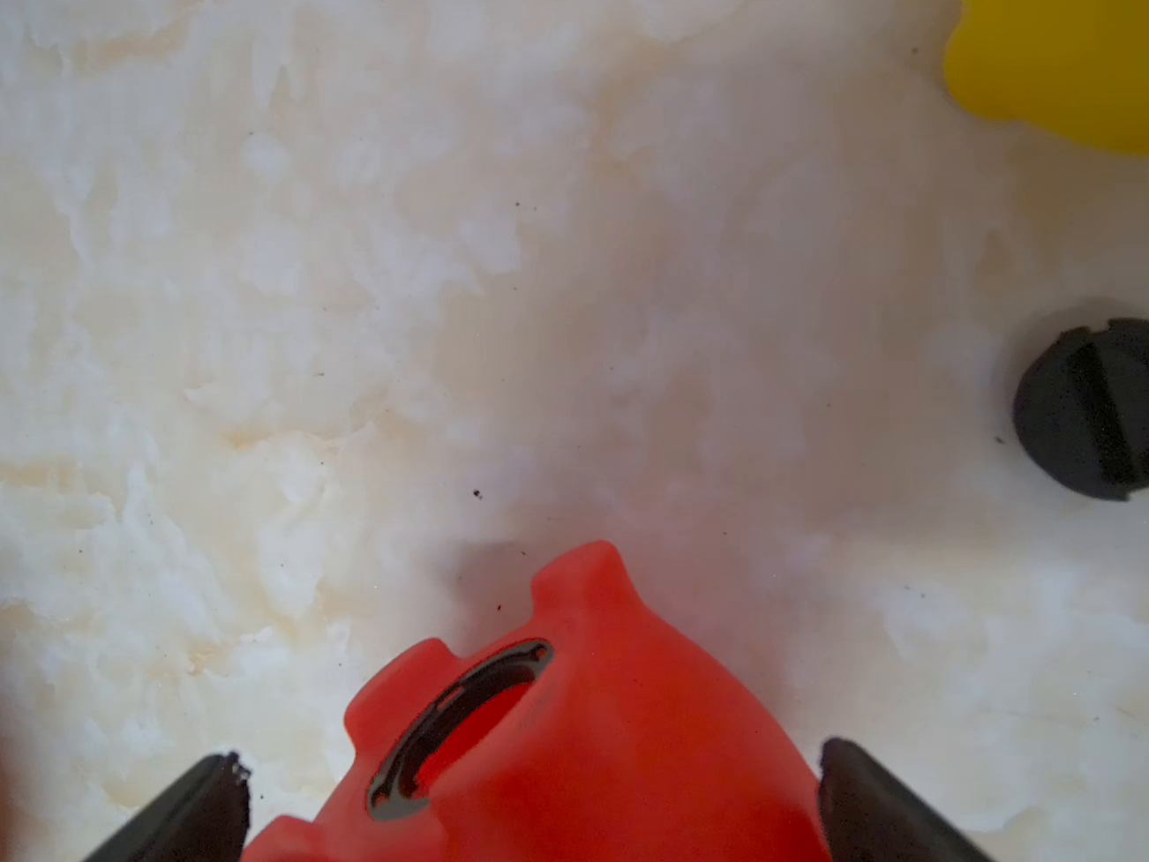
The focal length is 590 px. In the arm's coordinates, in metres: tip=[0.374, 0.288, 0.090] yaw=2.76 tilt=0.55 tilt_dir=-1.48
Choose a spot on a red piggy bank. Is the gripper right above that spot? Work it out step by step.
Red piggy bank: at (565, 832)
Spot straight below the gripper: (604, 643)
Error right in the image ≈ 0.008 m, ignoring height (the point only appears left of the landing spot because of the viewpoint)
Error up in the image ≈ 0.001 m
Image right, in the arm's axes = (cos(yaw), sin(yaw)) = (cos(2.76), sin(2.76)) = (-0.928, 0.372)
Image up, in the arm's axes = (-sin(yaw), cos(yaw)) = (-0.372, -0.928)
Move = error right × image right + error up × image up = 0.008 × (-0.928, 0.372) + 0.001 × (-0.372, -0.928) = (-0.008, 0.002) m
Target = tip + move = (0.374, 0.288) + (-0.008, 0.002) = (0.366, 0.290) m
Distance to move = √((-0.008)² + 0.002²) = 0.008 m
Lined up (within 0.02 m)? 0.008 < 0.02, so yes
